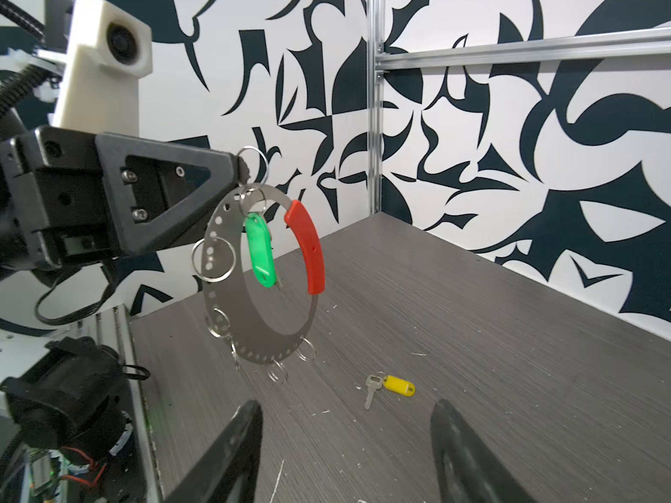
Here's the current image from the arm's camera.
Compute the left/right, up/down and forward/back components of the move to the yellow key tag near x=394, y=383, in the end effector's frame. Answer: 2.9 inches to the right, then 11.0 inches down, then 9.4 inches forward
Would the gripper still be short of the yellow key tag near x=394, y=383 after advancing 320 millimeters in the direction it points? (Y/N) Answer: N
